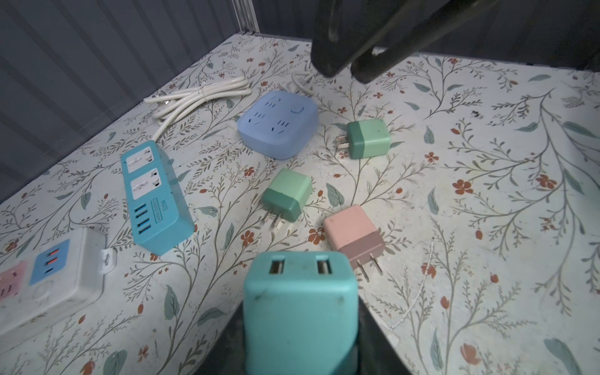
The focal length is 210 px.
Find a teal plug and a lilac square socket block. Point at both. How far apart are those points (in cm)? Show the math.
Teal plug: pixel (300, 292), depth ~ 6.8 cm
Lilac square socket block: pixel (277, 125), depth ~ 27.9 cm
Gap in the image plane ~ 11.3 cm
Depth gap = 27.9 - 6.8 = 21.1 cm
Total distance = sqrt(gap in the image plane**2 + depth gap**2) = sqrt(11.3**2 + 21.1**2) = 23.9 cm
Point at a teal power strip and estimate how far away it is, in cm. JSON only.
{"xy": [152, 195], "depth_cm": 24.4}
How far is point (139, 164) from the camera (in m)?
0.278
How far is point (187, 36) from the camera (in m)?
0.510
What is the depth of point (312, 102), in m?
0.294
